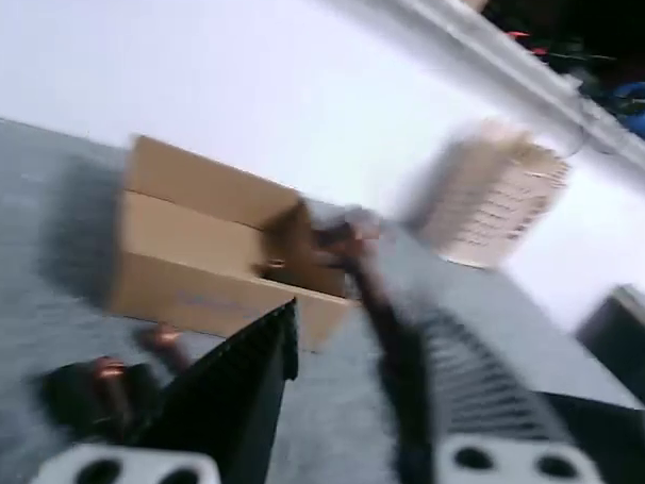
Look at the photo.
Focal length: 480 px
Query: I need to know which is nearer the camera, the point at x=216, y=364 or the point at x=117, y=414.
Result: the point at x=216, y=364
Query: Going by depth from the camera, is the point at x=461, y=192 the nearer one relative to the point at x=138, y=174? (yes/no)
Result: no
Query: Order the point at x=261, y=65 and the point at x=552, y=245 by distance to the camera: which is closest?
Result: the point at x=261, y=65
Query: Give me the range from the camera to the point at x=542, y=164. Round it.
Result: 68 centimeters
Query: Tell me the distance between the point at x=216, y=364 and the point at x=552, y=245. Round it.
Result: 92 centimeters
Query: The point at x=542, y=164 is how far from the point at x=461, y=192? Round it.
Result: 13 centimeters
